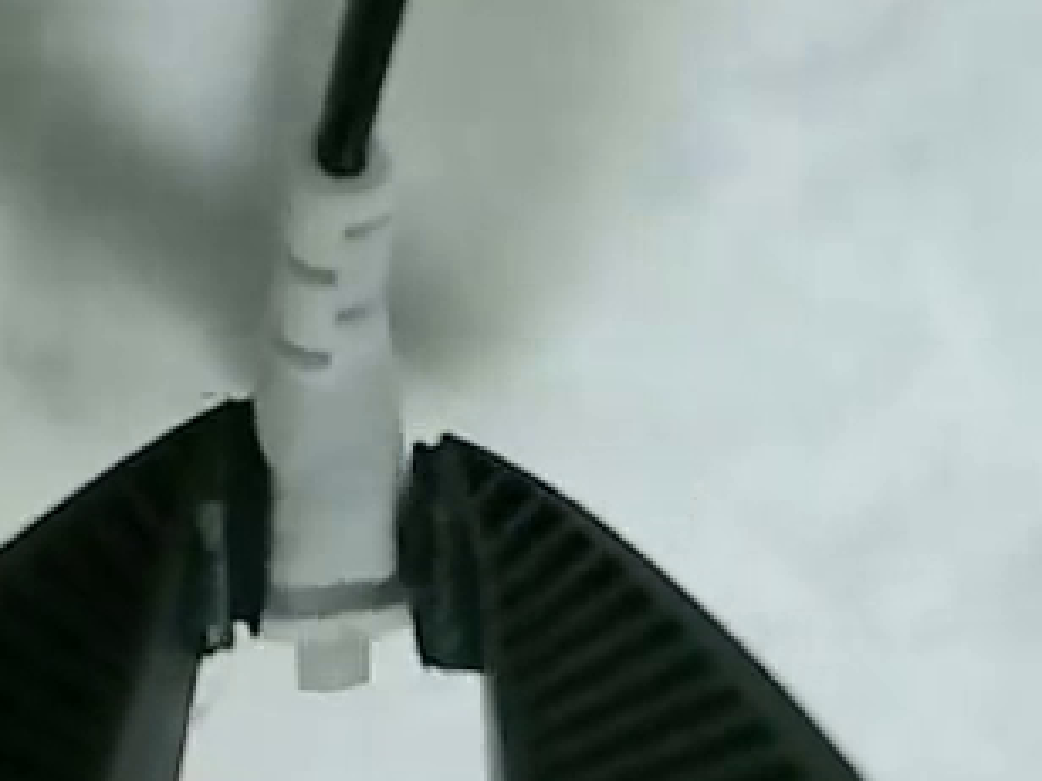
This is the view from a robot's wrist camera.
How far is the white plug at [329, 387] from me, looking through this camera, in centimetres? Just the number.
11.8

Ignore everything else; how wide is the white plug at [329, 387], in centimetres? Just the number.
1.1

